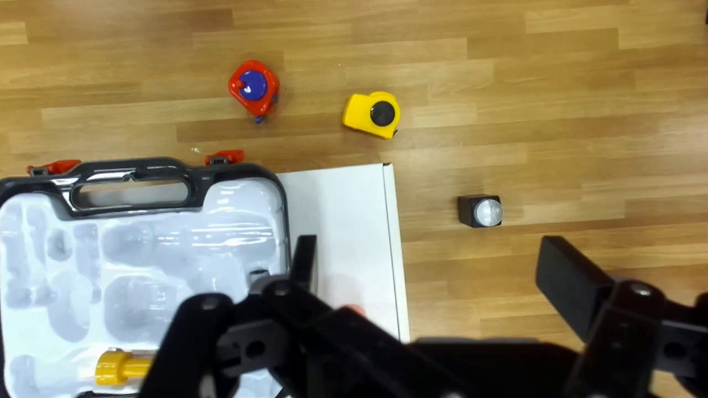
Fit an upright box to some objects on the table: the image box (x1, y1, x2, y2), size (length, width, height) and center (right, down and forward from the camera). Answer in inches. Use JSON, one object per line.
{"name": "black cube with knob", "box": [457, 195, 503, 228], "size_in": [1.4, 1.4, 2.5], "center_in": [5.8, 0.4, 19.0]}

